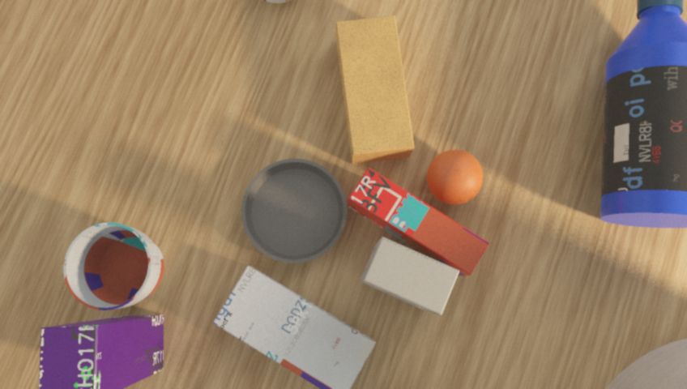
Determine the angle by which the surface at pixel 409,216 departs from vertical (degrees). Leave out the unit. 90
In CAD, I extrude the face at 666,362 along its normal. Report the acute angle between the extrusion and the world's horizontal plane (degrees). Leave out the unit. 4
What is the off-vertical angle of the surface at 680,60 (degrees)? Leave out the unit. 83
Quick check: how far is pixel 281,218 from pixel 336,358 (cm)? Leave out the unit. 11
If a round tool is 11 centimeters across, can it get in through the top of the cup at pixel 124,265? No.
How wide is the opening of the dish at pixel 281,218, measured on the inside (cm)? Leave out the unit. 7
